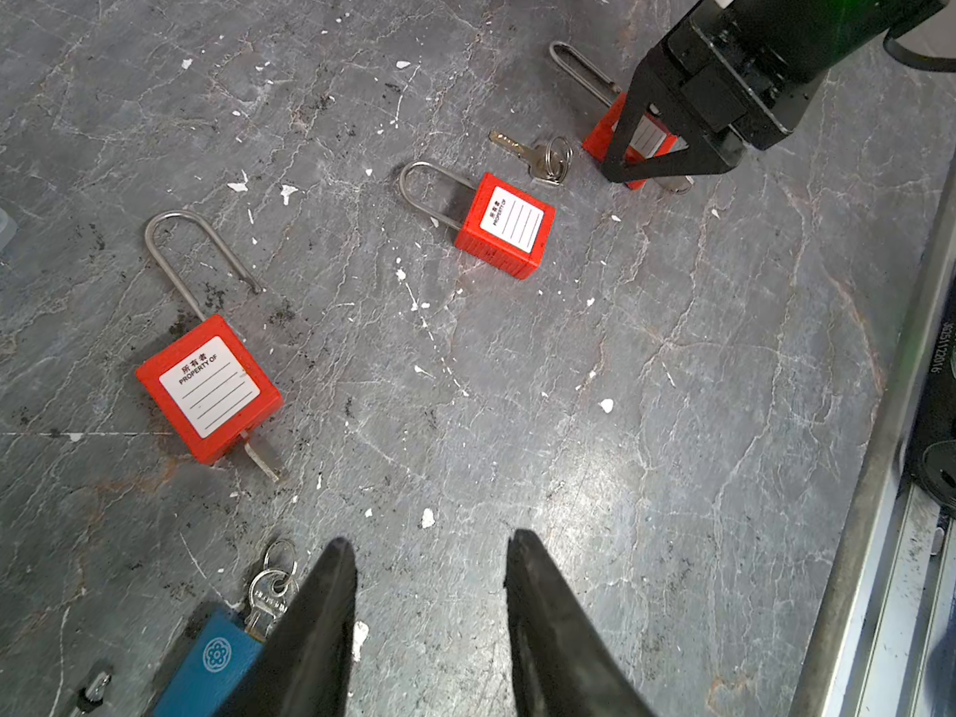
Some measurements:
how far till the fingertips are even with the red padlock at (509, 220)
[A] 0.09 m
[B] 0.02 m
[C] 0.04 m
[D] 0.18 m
[D] 0.18 m

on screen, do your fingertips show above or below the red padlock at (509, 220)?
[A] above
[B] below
[B] below

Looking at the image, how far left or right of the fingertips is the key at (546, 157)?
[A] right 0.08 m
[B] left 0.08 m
[A] right 0.08 m

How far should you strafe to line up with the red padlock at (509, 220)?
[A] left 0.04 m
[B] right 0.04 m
[B] right 0.04 m

